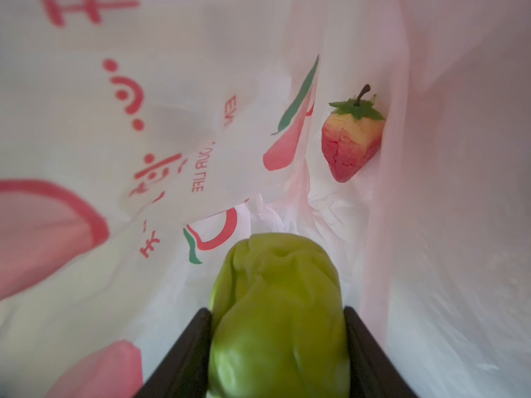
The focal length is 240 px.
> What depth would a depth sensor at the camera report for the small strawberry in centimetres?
Approximately 19.4 cm.
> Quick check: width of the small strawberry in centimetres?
Approximately 5.8 cm.
